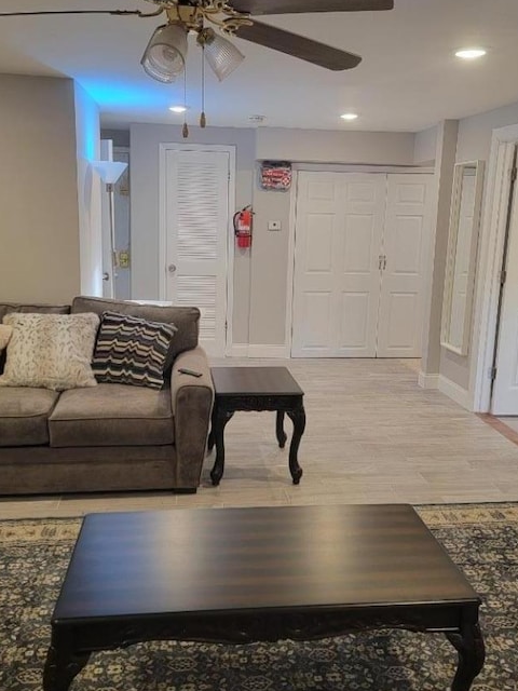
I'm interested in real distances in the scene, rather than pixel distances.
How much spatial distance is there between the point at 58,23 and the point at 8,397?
1892 millimetres

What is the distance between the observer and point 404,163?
601 centimetres

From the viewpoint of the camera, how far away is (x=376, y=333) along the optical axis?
6.57 meters

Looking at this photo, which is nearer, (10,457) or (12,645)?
(12,645)

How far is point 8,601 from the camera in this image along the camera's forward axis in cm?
235

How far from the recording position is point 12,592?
2.41 m

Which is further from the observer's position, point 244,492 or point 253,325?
point 253,325

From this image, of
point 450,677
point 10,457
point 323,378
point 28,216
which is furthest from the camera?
point 323,378

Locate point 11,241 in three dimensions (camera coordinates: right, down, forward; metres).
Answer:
(-1.68, -0.71, 3.94)

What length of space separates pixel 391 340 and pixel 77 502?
4343mm

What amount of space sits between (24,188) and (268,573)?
313 cm

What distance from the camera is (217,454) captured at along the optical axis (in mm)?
3334

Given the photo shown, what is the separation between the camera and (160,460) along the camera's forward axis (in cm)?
319

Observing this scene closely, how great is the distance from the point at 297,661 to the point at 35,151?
336 cm

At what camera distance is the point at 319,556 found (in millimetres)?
1910

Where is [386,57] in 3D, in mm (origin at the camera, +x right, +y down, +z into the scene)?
(659, -1481, 2925)

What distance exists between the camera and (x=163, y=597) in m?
1.69

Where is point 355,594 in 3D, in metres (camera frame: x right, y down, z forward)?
(0.28, 0.71, 1.73)

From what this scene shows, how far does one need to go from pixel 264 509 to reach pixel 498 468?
6.95 ft

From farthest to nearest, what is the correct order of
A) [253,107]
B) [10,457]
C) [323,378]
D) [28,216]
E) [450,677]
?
[323,378] > [253,107] > [28,216] > [10,457] > [450,677]

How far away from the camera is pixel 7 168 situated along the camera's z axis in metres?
3.83

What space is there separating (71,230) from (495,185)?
10.4 feet
